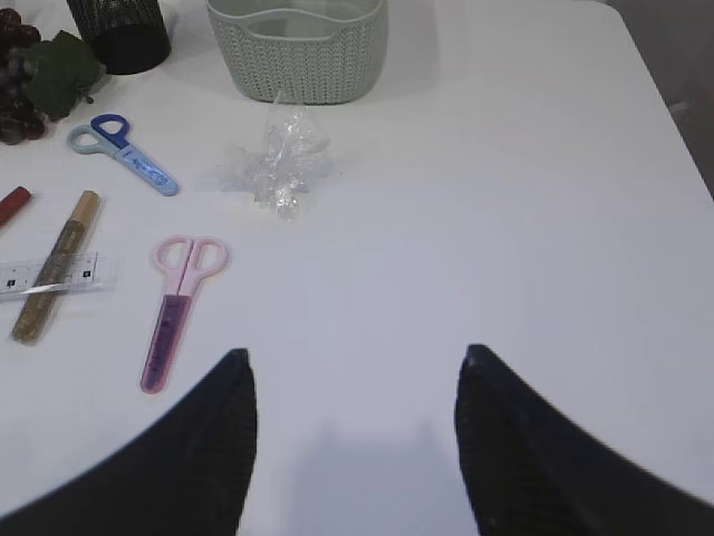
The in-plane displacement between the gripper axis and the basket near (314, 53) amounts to 2.6 cm to the left and 3.0 cm up.
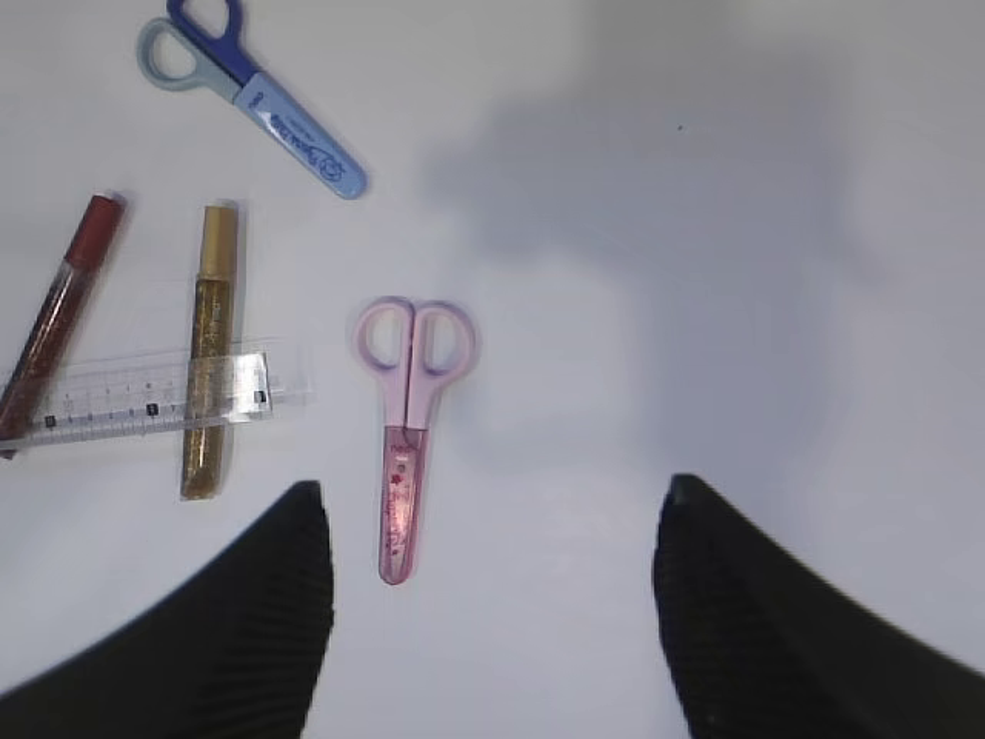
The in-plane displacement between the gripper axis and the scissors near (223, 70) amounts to 11.1 cm to the left and 4.3 cm up.
